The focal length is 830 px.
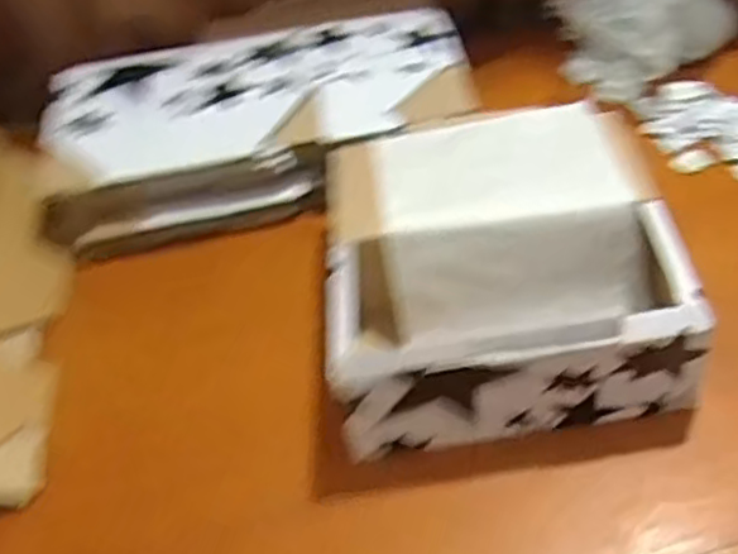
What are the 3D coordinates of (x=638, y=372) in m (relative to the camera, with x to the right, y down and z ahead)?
(0.207, 0.074, 0.624)

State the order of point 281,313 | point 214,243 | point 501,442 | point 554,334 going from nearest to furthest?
point 554,334 → point 501,442 → point 281,313 → point 214,243

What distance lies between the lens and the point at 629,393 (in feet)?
2.121

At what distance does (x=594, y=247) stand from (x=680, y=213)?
14.2 cm

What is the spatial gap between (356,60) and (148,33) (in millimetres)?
323

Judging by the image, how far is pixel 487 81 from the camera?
3.553ft

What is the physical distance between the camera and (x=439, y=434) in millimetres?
669

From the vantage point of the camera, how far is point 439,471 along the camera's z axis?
0.673 meters

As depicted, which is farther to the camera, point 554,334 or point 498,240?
point 498,240

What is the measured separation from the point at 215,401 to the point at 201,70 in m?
0.432

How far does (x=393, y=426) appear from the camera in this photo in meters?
0.657

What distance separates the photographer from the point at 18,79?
1.117 m

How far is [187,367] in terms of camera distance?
0.781 meters

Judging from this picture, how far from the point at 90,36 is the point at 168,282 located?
420mm

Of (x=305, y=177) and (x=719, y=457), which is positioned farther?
(x=305, y=177)

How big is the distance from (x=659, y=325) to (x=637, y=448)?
0.121m

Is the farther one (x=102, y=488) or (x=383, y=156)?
(x=383, y=156)

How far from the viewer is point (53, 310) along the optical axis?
0.852 metres

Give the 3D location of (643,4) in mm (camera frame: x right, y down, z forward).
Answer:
(322, -320, 922)

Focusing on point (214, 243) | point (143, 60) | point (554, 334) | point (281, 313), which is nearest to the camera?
point (554, 334)

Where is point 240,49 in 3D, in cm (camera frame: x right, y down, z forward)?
(-15.0, -26.6, 97.5)

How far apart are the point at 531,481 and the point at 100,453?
1.145 ft

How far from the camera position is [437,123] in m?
0.824
